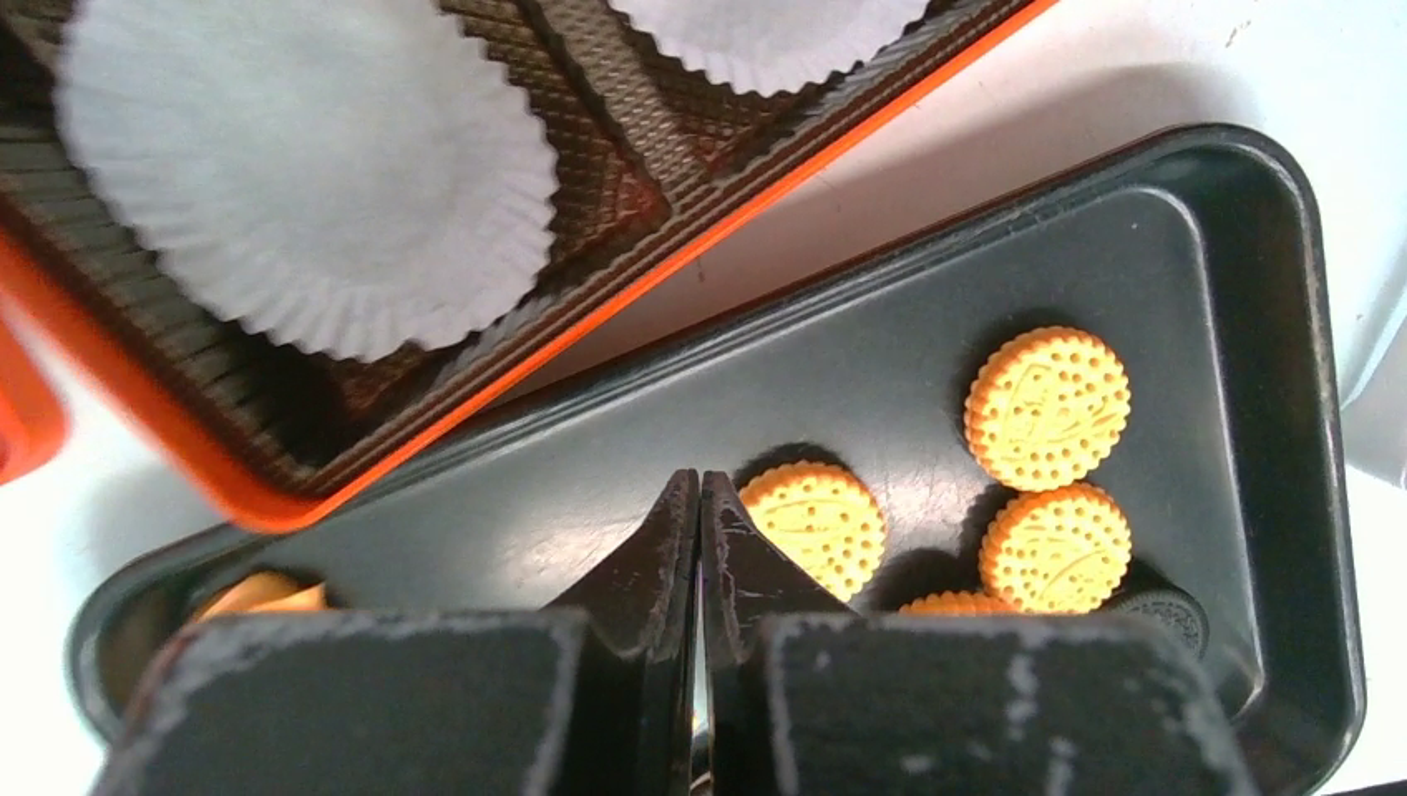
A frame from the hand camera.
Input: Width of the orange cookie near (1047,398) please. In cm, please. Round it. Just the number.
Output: 5
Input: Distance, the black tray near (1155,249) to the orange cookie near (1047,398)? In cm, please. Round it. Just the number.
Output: 5
